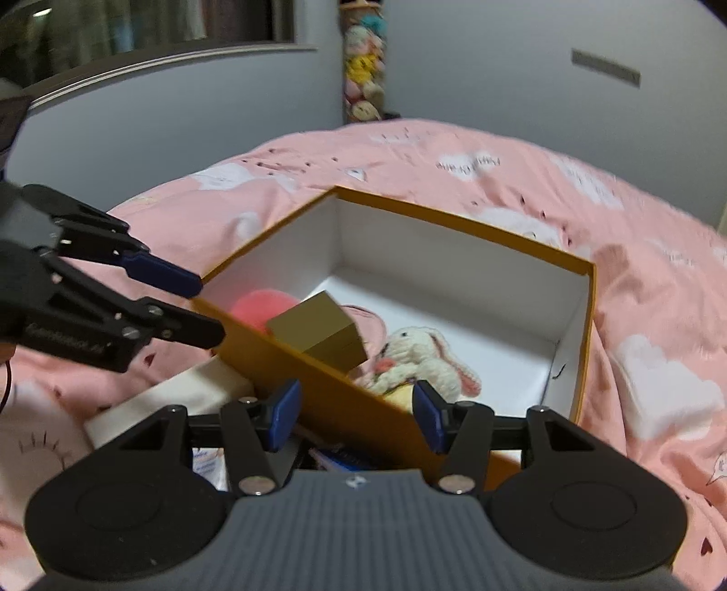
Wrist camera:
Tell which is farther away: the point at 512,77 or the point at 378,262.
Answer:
point at 512,77
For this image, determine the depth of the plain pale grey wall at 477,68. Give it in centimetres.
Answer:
158.8
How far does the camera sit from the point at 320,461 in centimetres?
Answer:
22.2
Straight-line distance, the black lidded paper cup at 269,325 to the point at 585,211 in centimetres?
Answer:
Not found.
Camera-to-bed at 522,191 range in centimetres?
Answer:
62.0
